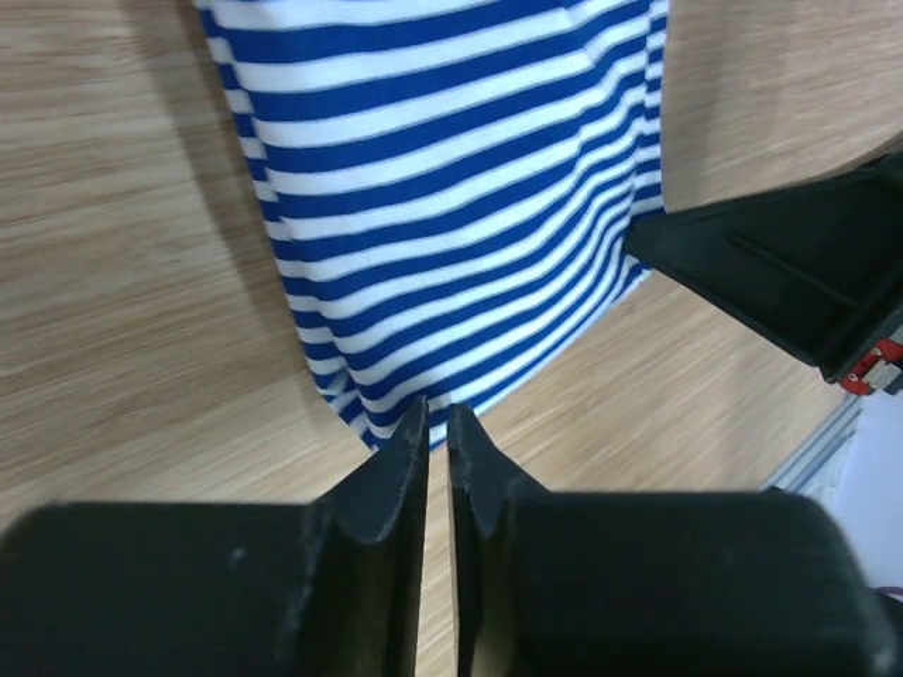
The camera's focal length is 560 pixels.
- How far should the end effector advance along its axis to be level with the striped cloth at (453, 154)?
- Still 1.5 inches.
